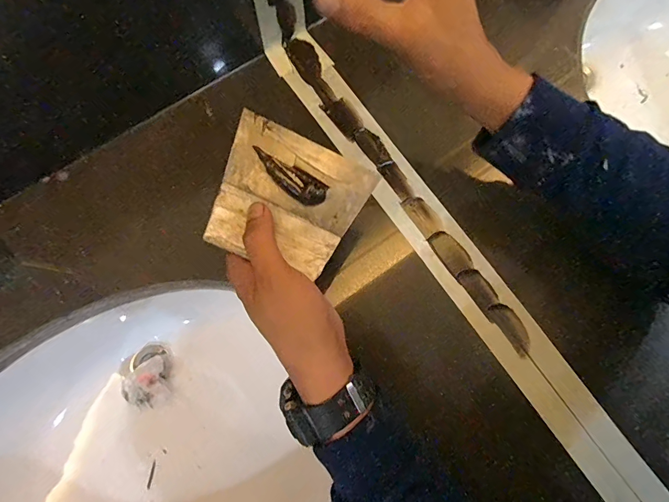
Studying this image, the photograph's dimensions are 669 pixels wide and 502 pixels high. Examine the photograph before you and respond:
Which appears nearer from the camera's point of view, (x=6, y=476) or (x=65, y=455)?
(x=6, y=476)

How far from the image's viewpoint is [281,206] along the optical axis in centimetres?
28.6

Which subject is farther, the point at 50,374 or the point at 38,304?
the point at 50,374

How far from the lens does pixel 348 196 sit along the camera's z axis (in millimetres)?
295

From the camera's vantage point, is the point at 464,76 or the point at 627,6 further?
the point at 627,6

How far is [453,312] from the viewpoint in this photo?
365mm

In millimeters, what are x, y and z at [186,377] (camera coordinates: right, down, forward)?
(-202, 172, 532)

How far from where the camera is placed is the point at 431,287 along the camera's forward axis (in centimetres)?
37.0

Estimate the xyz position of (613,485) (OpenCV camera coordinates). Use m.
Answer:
(0.238, 0.200, 0.333)

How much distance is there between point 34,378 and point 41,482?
0.129 meters

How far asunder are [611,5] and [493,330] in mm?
589

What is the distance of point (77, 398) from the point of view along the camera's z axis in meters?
0.523

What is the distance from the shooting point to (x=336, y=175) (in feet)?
0.970

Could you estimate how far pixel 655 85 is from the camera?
0.636 m

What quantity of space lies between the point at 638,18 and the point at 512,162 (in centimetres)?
52.8

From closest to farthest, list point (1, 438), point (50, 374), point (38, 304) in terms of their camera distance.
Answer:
point (38, 304) → point (1, 438) → point (50, 374)

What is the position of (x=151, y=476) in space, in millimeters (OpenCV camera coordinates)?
(-229, 281, 490)

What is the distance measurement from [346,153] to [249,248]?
184 mm

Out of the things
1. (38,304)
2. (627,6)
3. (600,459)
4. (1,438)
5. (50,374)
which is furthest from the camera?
(627,6)

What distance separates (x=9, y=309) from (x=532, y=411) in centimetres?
48.8

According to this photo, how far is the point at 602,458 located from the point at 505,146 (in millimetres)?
281

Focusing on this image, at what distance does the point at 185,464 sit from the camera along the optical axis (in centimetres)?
49.8

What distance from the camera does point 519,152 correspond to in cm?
30.5
